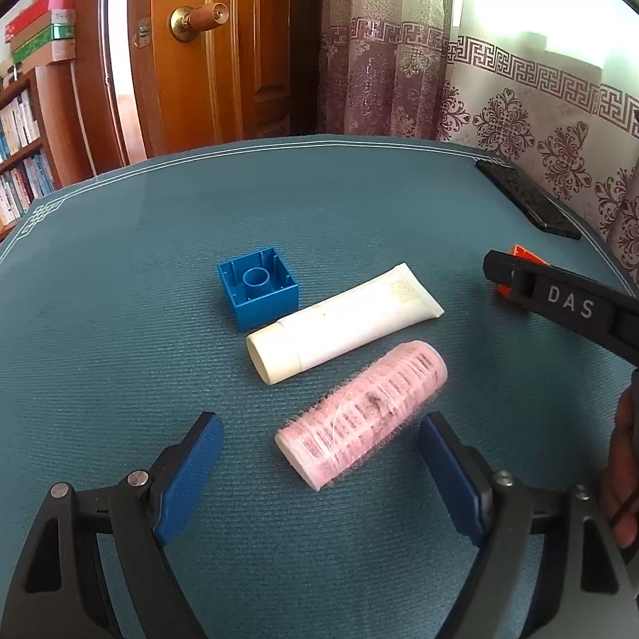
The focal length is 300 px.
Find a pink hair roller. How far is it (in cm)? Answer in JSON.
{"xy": [361, 416], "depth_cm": 10.2}
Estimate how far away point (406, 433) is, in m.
0.12
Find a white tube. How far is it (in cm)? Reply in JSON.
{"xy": [344, 322], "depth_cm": 13.0}
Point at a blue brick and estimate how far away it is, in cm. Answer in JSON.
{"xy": [259, 286], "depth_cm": 13.8}
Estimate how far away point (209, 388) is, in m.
0.13
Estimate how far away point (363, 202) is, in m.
0.23
